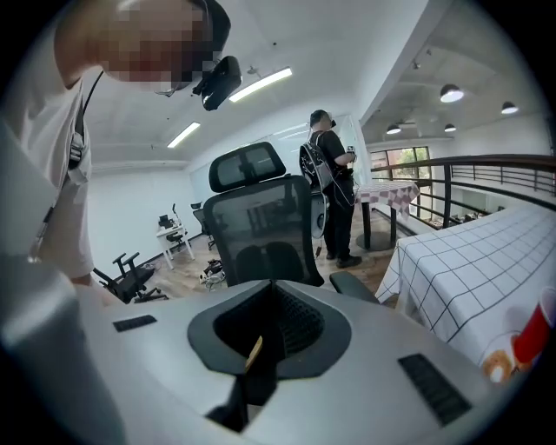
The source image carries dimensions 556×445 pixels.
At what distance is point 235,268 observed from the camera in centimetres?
60.3

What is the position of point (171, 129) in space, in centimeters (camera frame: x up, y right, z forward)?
(248.5, -293.9, 266.9)

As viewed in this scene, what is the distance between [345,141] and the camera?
2.645m

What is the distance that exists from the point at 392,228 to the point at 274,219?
5.339ft

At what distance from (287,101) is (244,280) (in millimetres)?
3606

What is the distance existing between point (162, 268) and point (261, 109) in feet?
14.480

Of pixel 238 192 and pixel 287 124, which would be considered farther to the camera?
pixel 287 124

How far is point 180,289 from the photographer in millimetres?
1500

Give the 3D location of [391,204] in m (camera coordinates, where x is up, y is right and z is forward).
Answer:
(0.117, 1.040, 0.962)

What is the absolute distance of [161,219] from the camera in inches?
122.67

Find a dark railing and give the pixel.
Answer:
[486, 162]

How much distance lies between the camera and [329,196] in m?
1.138

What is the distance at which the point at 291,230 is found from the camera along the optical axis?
56.2 cm

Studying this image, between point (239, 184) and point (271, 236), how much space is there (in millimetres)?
283

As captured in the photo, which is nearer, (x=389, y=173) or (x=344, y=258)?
(x=344, y=258)

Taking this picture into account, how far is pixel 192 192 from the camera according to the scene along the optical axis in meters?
4.240

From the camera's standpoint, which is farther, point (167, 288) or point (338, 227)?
point (167, 288)

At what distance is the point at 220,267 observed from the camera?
5.175 ft
